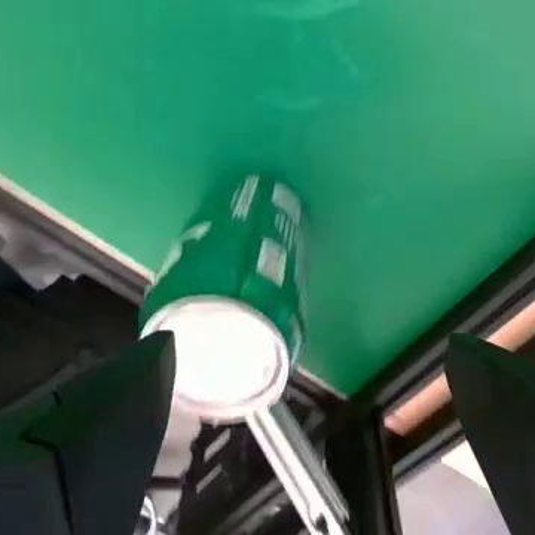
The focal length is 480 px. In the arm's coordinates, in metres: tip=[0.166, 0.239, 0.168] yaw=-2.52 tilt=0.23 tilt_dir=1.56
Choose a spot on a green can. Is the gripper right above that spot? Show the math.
Green can: pixel (235, 283)
Where the gripper would land: (333, 140)
Gap right in the image ≈ -0.030 m
Gap up in the image ≈ -0.019 m
Image right, in the arm's axes = (cos(yaw), sin(yaw)) = (cos(-2.52), sin(-2.52)) = (-0.813, -0.582)
Image up, in the arm's axes = (-sin(yaw), cos(yaw)) = (0.582, -0.813)
Move = gap right * image right + gap up * image up = -0.030 * (-0.813, -0.582) + (-0.019) * (0.582, -0.813) = (0.013, 0.033) m
New position = tip + move = (0.166, 0.239) + (0.013, 0.033) = (0.179, 0.272) m
Length of the move = sqrt(0.013^2 + 0.033^2) = 0.035 m
Lined up (within 0.02 m)? 0.035 >= 0.02, so no
